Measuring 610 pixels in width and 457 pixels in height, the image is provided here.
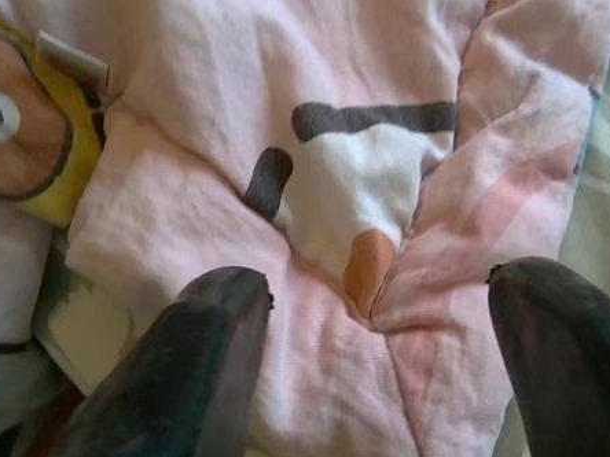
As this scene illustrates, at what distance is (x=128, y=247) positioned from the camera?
0.159 meters

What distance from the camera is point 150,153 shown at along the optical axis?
0.166 m

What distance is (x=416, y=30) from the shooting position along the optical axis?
0.593 feet

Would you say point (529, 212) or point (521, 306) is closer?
point (521, 306)

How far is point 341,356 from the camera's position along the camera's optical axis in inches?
5.83

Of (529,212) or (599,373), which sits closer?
(599,373)

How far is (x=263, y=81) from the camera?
0.166 metres

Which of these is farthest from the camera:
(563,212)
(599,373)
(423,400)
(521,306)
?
(563,212)

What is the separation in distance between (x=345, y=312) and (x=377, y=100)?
0.220ft

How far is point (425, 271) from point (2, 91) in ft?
0.442

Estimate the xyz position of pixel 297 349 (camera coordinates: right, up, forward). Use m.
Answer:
(-0.002, -0.033, 0.149)

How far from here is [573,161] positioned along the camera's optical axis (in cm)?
17.1

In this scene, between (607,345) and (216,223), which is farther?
(216,223)

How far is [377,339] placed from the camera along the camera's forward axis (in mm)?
150

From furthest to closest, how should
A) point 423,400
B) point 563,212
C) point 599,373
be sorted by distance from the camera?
point 563,212 > point 423,400 > point 599,373

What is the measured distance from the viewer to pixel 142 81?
0.167 meters

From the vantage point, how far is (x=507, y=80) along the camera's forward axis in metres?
0.178

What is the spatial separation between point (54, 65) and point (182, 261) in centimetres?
7.6

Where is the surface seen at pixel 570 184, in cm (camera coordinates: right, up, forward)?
(8.5, 1.4, 17.1)

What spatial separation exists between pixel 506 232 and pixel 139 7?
0.125 metres

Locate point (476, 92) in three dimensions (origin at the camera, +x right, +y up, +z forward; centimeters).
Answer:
(5.5, 4.4, 17.7)

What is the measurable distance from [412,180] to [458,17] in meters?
0.062

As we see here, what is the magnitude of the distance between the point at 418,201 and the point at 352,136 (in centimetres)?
2.8
